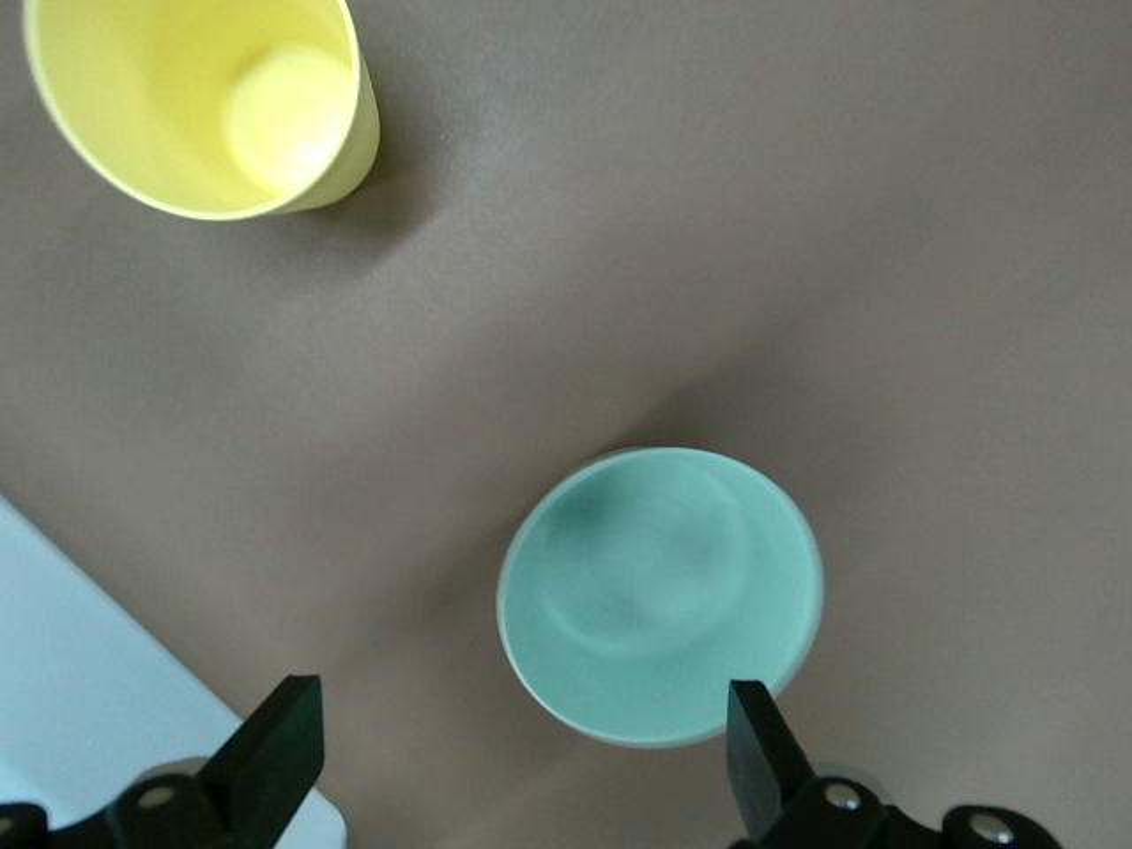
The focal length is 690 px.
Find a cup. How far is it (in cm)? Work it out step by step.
Position in the image: (662, 575)
Edges: (659, 448), (659, 745)
Span in the image = 745 - 448 = 297 px
Physical span ≈ 11.9 cm
Depth = focal length · physical span / span in the image = 690 · 11.9 / 297 = 27.6 cm
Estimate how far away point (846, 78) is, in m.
0.256
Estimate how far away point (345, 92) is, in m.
0.237
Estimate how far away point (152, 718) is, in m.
0.257
